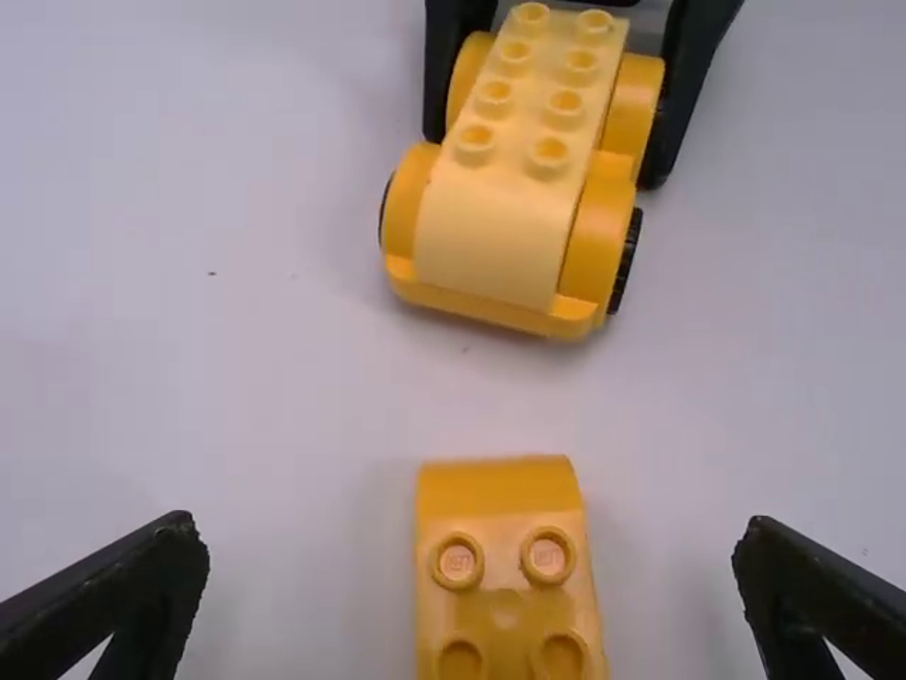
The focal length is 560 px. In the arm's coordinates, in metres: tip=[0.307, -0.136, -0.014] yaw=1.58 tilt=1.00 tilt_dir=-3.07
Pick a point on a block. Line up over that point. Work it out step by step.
Block: pixel (503, 611)
Where the gripper would land: (469, 549)
Gap right in the picture ≈ 0.005 m
Gap up in the picture ≈ -0.009 m
Picture right, in the arm's axes = (cos(yaw), sin(yaw)) = (cos(1.58), sin(1.58)) = (-0.009, 1.000)
Picture up, in the arm's axes = (-sin(yaw), cos(yaw)) = (-1.000, -0.009)
Move = gap right × picture right + gap up × picture up = 0.005 × (-0.009, 1.000) + (-0.009) × (-1.000, -0.009) = (0.009, 0.005) m
Target = tip + move = (0.307, -0.136) + (0.009, 0.005) = (0.316, -0.131) m
Length of the move = √(0.009² + 0.005²) = 0.010 m
Lined up to begin with (within 0.02 m)? 0.010 < 0.02, so yes
